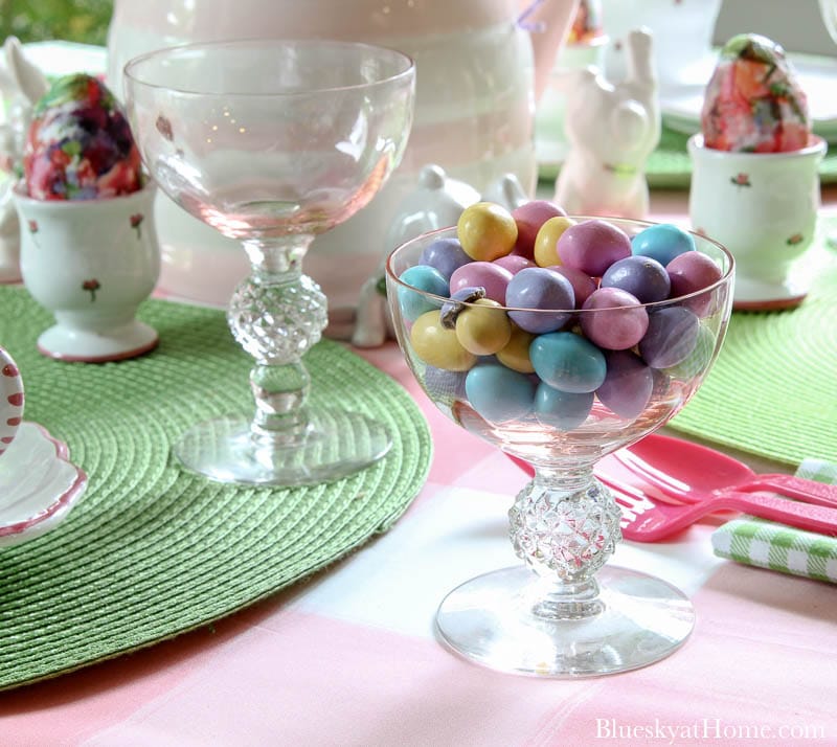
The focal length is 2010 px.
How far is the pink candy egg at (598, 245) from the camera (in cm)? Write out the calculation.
Endpoints: (557, 248), (631, 248)
Actual span ≈ 2.1 cm
Apparent span = 631 − 557 = 74 px
Distance = focal length × actual span ÷ apparent span = 2010 × 2.1 ÷ 74 = 57.0 cm
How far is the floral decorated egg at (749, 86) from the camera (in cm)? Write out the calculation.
Endpoints: (754, 34), (754, 153)
Actual span ≈ 4.8 cm
Apparent span = 153 − 34 = 119 px
Distance = focal length × actual span ÷ apparent span = 2010 × 4.8 ÷ 119 = 81.1 cm
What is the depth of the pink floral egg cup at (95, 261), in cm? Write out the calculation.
Endpoints: (86, 200), (86, 361)
Actual span ≈ 6.4 cm
Apparent span = 361 − 200 = 161 px
Distance = focal length × actual span ÷ apparent span = 2010 × 6.4 ÷ 161 = 79.9 cm
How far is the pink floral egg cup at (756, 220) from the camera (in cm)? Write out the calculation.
Endpoints: (756, 153), (756, 309)
Actual span ≈ 6.4 cm
Apparent span = 309 − 153 = 156 px
Distance = focal length × actual span ÷ apparent span = 2010 × 6.4 ÷ 156 = 82.5 cm
